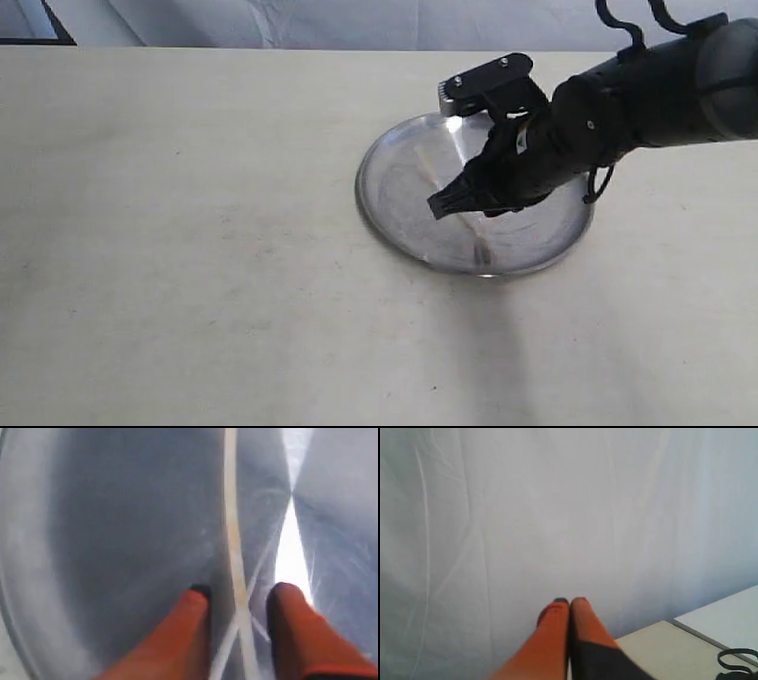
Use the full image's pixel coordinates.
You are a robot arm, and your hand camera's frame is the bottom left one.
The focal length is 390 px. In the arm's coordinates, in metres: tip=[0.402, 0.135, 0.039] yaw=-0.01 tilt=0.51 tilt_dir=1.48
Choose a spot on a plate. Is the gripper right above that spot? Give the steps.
Plate: at (111, 493)
Spot straight below the gripper: (235, 600)
Error right in the image: about -0.057 m
Error up in the image: about 0.046 m
Image right, in the arm's axes = (cos(yaw), sin(yaw)) = (cos(-0.01), sin(-0.01)) = (1.000, -0.010)
Image up, in the arm's axes = (-sin(yaw), cos(yaw)) = (0.010, 1.000)
Move = error right * image right + error up * image up = -0.057 * (1.000, -0.010) + 0.046 * (0.010, 1.000) = (-0.057, 0.047) m
Target = tip + move = (0.402, 0.135) + (-0.057, 0.047) = (0.345, 0.182) m
Length of the move = sqrt((-0.057)^2 + 0.047^2) = 0.074 m
Lined up (within 0.02 m)? 0.074 >= 0.02, so no
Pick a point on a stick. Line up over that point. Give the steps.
Stick: at (229, 493)
Spot straight below the gripper: (235, 600)
Error right in the image: about -0.003 m
Error up in the image: about 0.048 m
Image right, in the arm's axes = (cos(yaw), sin(yaw)) = (cos(-0.01), sin(-0.01)) = (1.000, -0.010)
Image up, in the arm's axes = (-sin(yaw), cos(yaw)) = (0.010, 1.000)
Move = error right * image right + error up * image up = -0.003 * (1.000, -0.010) + 0.048 * (0.010, 1.000) = (-0.003, 0.048) m
Target = tip + move = (0.402, 0.135) + (-0.003, 0.048) = (0.399, 0.183) m
Length of the move = sqrt((-0.003)^2 + 0.048^2) = 0.048 m
Lined up to begin with (within 0.02 m)? 0.048 >= 0.02, so no
